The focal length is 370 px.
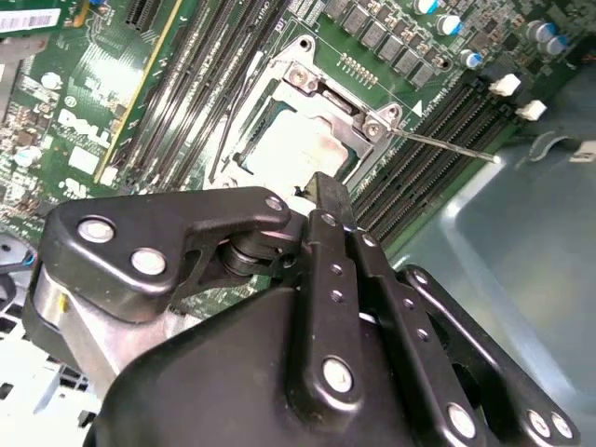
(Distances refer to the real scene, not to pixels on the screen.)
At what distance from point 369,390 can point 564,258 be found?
12.2 centimetres

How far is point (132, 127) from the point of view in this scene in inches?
6.89

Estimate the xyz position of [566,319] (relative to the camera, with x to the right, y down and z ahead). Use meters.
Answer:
(0.099, 0.036, 0.134)

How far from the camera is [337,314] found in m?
0.076

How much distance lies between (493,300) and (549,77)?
0.381ft

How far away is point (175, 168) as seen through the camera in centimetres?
20.0

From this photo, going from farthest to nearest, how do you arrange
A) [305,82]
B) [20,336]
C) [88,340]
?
[20,336]
[305,82]
[88,340]

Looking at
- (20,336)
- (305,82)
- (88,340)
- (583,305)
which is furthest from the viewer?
(20,336)

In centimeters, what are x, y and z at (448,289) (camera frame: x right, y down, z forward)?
(7.8, 3.5, 18.9)

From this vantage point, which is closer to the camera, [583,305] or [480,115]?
[583,305]

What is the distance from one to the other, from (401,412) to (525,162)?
6.70 inches

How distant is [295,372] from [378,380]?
0.022 m

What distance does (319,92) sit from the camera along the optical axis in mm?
183

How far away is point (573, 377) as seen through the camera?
122 millimetres

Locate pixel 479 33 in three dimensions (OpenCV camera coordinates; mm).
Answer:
(85, -88, 171)

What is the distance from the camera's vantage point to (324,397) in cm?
5.6

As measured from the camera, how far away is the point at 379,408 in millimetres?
68

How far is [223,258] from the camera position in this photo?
11.0 centimetres

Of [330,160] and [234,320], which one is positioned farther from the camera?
[330,160]

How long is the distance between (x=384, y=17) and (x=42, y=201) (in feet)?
0.686

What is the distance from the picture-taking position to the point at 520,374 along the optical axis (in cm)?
9.4

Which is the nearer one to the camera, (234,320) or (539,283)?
(234,320)

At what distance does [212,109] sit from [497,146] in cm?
15.4
